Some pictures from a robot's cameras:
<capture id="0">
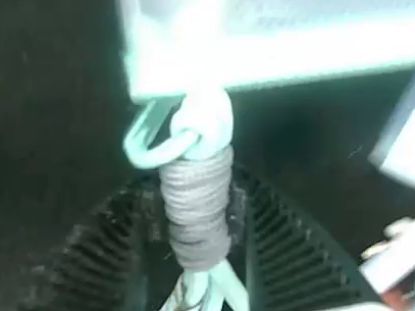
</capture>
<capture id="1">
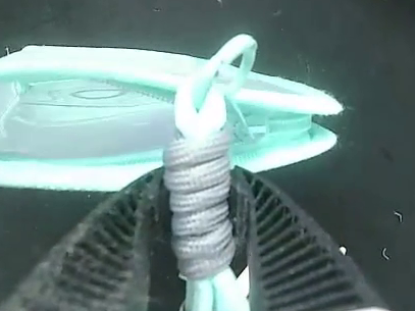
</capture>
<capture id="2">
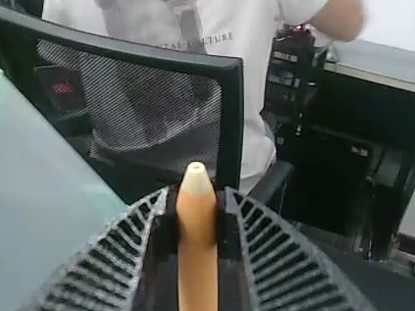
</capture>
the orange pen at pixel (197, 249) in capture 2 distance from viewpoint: 13.6 centimetres
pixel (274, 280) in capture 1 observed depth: 9.4 centimetres
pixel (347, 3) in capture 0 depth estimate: 15.1 centimetres
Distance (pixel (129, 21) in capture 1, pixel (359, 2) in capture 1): 20.4 centimetres
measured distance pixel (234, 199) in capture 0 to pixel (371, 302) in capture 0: 4.8 centimetres
